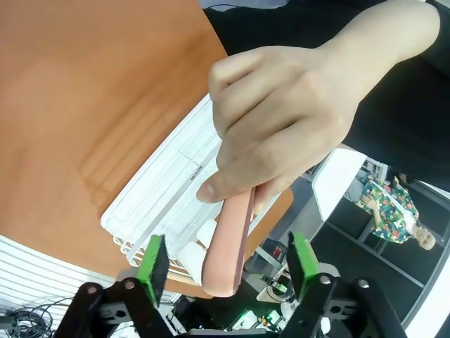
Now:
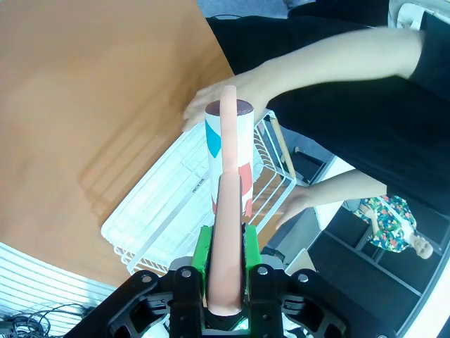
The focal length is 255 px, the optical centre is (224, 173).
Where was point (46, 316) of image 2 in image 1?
[47, 310]
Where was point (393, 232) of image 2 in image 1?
[395, 223]
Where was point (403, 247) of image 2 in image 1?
[405, 238]
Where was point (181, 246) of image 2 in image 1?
[181, 236]
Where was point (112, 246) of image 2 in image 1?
[111, 237]
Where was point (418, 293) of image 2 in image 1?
[420, 285]
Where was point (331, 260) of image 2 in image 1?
[334, 252]
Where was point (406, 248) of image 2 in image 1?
[409, 239]
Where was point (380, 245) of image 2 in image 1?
[382, 236]
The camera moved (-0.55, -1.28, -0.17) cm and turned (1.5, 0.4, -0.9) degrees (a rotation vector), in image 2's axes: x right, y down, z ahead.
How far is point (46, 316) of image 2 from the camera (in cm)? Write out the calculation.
In image 1: (47, 310)
Lens distortion: too large to triangulate
Estimated depth ≈ 56.4 cm
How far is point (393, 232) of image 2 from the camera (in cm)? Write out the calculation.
In image 1: (395, 223)
Lens distortion: too large to triangulate
Estimated depth ≈ 184.2 cm
